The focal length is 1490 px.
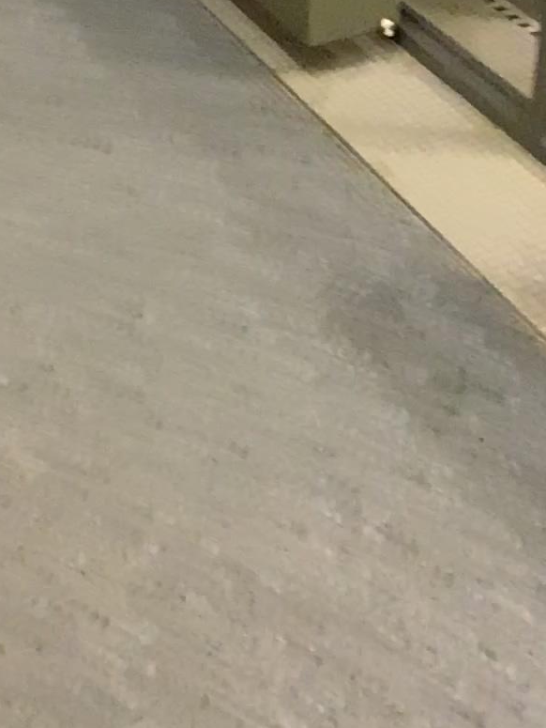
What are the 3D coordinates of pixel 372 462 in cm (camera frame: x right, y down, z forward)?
(13, 13, 200)

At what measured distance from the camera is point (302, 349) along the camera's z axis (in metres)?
2.18

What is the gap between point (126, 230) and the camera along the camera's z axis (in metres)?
2.41

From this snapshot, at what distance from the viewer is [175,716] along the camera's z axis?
5.58 ft

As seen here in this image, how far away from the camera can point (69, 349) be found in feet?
7.14

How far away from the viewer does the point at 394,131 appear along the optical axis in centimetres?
263

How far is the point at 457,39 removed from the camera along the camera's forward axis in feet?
9.60

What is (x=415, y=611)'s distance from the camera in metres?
1.81

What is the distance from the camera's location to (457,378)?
6.98ft

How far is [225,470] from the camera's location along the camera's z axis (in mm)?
1993
